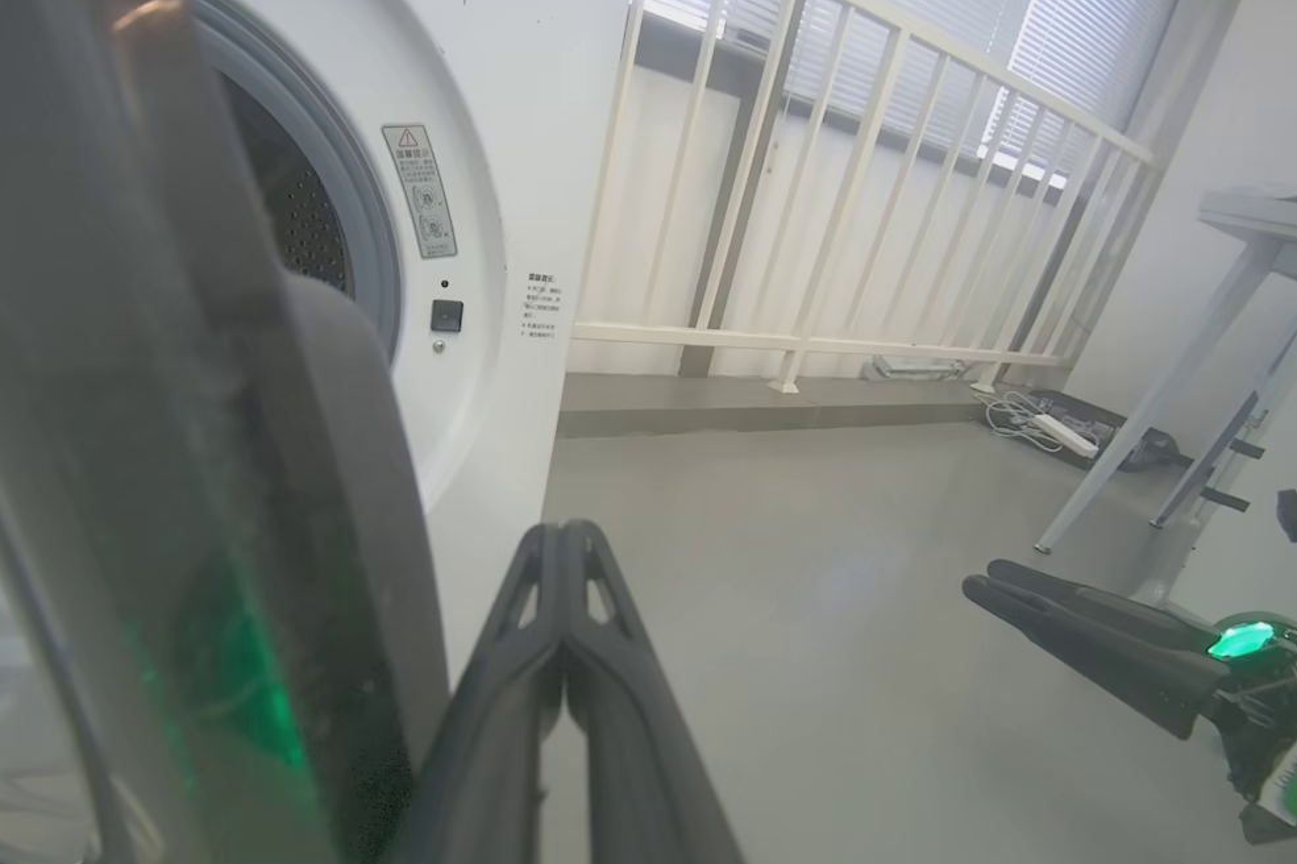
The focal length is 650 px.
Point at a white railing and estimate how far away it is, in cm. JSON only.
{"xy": [939, 291], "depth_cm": 176.5}
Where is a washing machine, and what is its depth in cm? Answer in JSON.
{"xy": [418, 77], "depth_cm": 38.0}
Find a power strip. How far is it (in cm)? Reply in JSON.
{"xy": [1044, 423], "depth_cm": 183.3}
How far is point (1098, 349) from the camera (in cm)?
205.3
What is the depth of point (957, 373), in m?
1.977
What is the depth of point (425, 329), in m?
0.452
